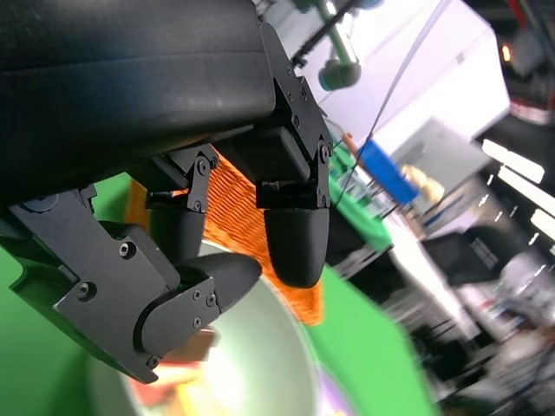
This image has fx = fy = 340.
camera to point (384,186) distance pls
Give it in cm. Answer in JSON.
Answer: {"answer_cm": 115.3}
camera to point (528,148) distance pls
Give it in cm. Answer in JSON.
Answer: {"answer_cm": 470.4}
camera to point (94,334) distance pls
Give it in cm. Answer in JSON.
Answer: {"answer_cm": 7.4}
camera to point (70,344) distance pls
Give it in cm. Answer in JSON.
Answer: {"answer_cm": 26.4}
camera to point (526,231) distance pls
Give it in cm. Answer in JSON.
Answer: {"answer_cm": 481.2}
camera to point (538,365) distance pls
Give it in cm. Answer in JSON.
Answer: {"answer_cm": 222.8}
